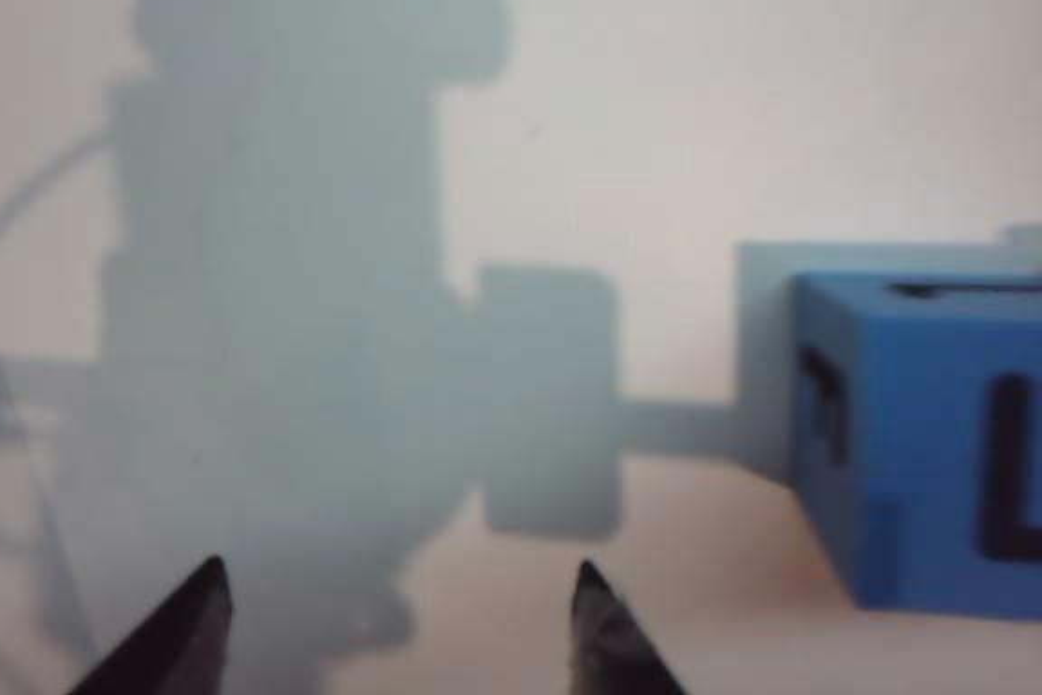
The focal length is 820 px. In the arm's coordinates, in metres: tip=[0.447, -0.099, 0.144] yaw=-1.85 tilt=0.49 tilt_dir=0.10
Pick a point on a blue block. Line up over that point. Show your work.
Blue block: pixel (919, 368)
Spot straight below the gripper: (518, 404)
Offset right in the picture ≈ 0.067 m
Offset up in the picture ≈ 0.022 m
Picture right, in the arm's axes = (cos(yaw), sin(yaw)) = (cos(-1.85), sin(-1.85)) = (-0.276, -0.961)
Picture up, in the arm's axes = (-sin(yaw), cos(yaw)) = (0.961, -0.276)
Move = offset right × picture right + offset up × picture up = 0.067 × (-0.276, -0.961) + 0.022 × (0.961, -0.276) = (0.003, -0.070) m
Goal = tip + move = (0.447, -0.099) + (0.003, -0.070) = (0.450, -0.169) m
Distance to move = √(0.003² + (-0.070)²) = 0.070 m
Already lined up (within 0.02 m)? 0.070 ≥ 0.02, so no
